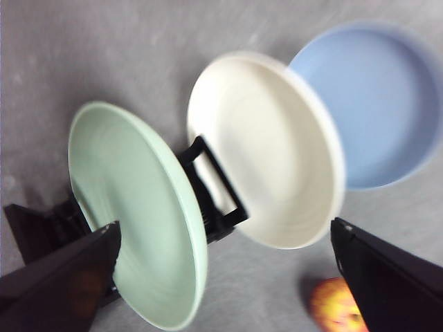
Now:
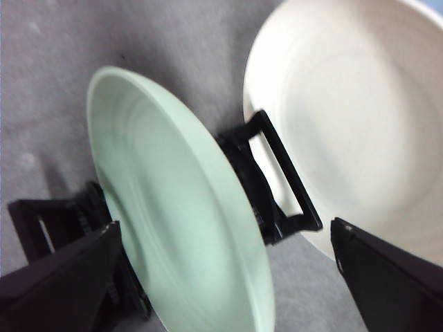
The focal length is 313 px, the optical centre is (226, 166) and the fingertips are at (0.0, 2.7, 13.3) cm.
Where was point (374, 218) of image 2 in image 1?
[282, 206]
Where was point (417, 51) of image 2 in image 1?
[289, 92]
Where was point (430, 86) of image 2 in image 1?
[300, 112]
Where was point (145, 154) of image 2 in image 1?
[113, 166]
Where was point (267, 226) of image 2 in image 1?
[211, 225]
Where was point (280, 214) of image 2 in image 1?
[221, 214]
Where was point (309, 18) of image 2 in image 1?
[228, 73]
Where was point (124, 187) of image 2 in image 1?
[94, 198]
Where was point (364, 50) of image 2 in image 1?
[263, 92]
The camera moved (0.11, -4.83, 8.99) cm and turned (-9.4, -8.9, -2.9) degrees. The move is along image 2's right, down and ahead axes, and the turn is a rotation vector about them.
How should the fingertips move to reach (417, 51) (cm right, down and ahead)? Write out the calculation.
Match in image 1: (289, 92)
Lens distortion: small
With the camera's turn undone = (289, 92) rotated by (9.4, 8.9, 2.9) degrees = (352, 35)
Disparity in x = 352 − 417 = -65 px
Pixels from centre = 352 − 226 = 126 px
Depth = (focal length × move right − pixels from centre × move ahead) / disparity = (313 × 0.11 − 126 × 8.99) / (-65) = (34.43 − 1132.74) / (-65) = -1098.31 / (-65) = 16.9 cm
Right of the camera = (x − centre x) × depth / focal length = (417 − 226) × 16.9 / 313 = 10.3 cm
Down from the camera = (y − centre y) × depth / focal length = (51 − 166) × 16.9 / 313 = -6.2 cm
Offset = (right, down, depth) − fingertips = (10.3, -6.2, 16.9) − (0.0, 2.7, 13.3) = (10.3, -8.9, 3.6) cm
Is that point where the fingertips would close? no
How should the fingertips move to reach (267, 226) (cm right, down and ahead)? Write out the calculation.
Match in image 1: (211, 225)
Lens distortion: small
With the camera's turn undone = (211, 225) rotated by (9.4, 8.9, 2.9) degrees = (258, 173)
Disparity in y = 173 − 226 = -53 px
Pixels from centre = 173 − 166 = 7 px
Depth = (focal length × move down − pixels from centre × move ahead) / disparity = (313 × (-4.83) − 7 × 8.99) / (-53) = (-1511.79 − 62.93) / (-53) = -1574.72 / (-53) = 29.7 cm
Right of the camera = (x − centre x) × depth / focal length = (267 − 226) × 29.7 / 313 = 3.9 cm
Down from the camera = (y − centre y) × depth / focal length = (226 − 166) × 29.7 / 313 = 5.7 cm
Offset = (right, down, depth) − fingertips = (3.9, 5.7, 29.7) − (0.0, 2.7, 13.3) = (3.9, 3.0, 16.4) cm
Is that point where the fingertips would close? no
